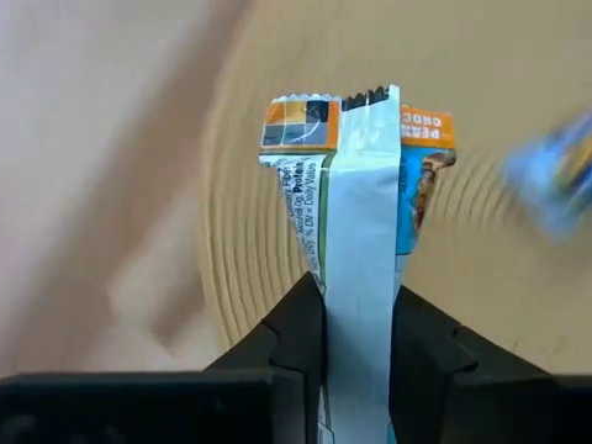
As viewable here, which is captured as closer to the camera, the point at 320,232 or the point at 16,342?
the point at 320,232

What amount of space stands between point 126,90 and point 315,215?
150 millimetres

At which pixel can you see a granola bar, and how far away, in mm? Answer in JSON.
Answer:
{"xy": [352, 173], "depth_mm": 76}

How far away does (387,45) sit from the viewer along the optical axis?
0.566ft

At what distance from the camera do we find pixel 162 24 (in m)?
0.184

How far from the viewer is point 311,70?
178 millimetres

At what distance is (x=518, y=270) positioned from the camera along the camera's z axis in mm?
176

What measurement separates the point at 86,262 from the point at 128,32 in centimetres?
11.1

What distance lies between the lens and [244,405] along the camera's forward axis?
3.5 centimetres

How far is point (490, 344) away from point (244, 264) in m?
0.138

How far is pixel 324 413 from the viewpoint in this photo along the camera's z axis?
0.281 feet

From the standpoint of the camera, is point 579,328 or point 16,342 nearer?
point 579,328

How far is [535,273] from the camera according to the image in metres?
0.175

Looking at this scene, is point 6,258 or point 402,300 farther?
point 6,258

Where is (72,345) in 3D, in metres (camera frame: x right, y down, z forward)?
(-0.114, 0.063, 0.208)

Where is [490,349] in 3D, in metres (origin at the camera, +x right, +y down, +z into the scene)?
(0.032, 0.021, 0.064)

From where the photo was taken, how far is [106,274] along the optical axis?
20.2cm
